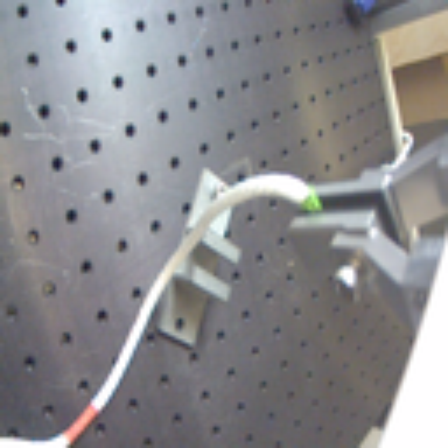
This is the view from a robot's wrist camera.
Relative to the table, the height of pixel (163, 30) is 0.000 meters.
